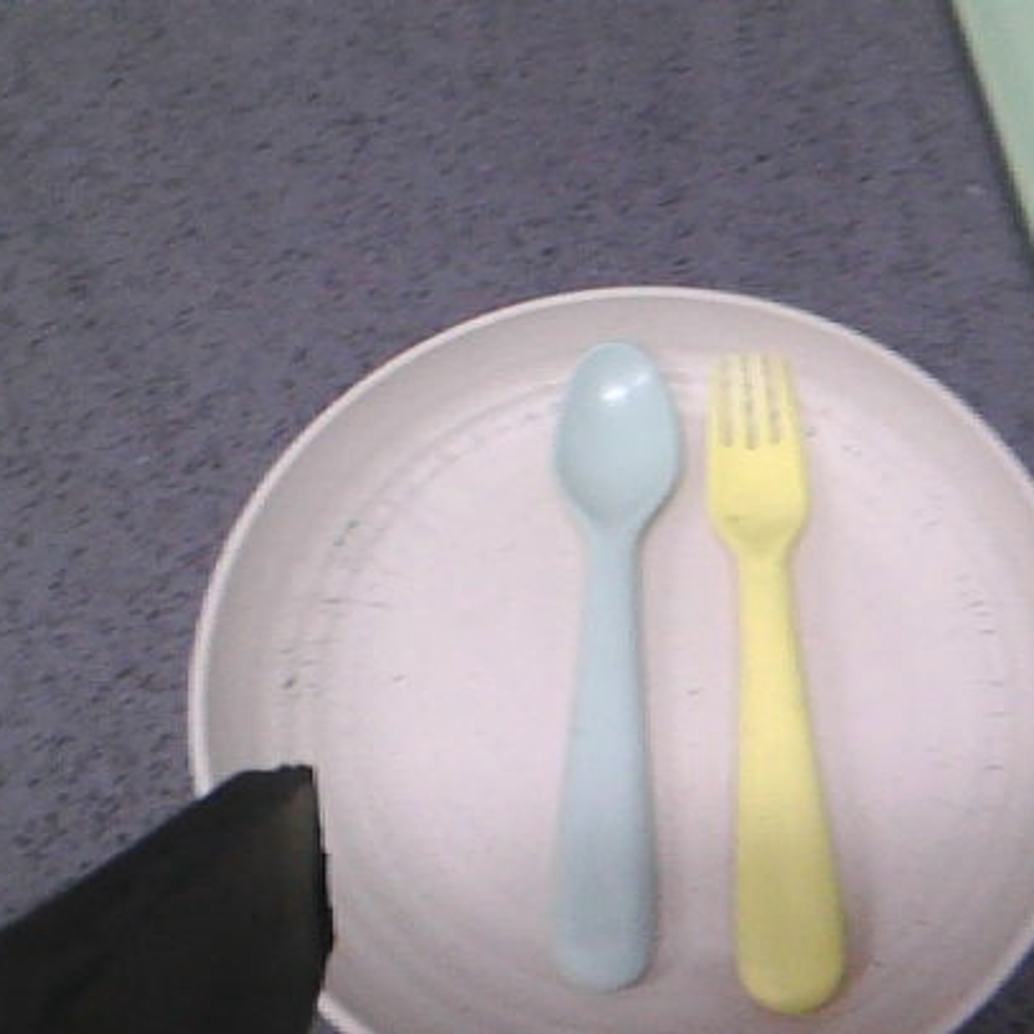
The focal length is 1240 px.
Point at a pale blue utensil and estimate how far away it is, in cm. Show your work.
Location: (623, 430)
Edge pixels: (615, 989), (619, 344)
Apparent size = √((619 - 615)² + (989 - 344)²) = 645 px
Physical size ≈ 15.9 cm
Distance = focal length × physical size / apparent size = 1240 × 15.9 / 645 = 30.6 cm
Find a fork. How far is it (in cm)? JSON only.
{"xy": [786, 877], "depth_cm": 26.8}
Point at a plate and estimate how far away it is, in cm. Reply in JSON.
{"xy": [389, 611], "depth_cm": 30.9}
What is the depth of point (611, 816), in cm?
27.7
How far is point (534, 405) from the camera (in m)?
0.33
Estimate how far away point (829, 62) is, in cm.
39.5
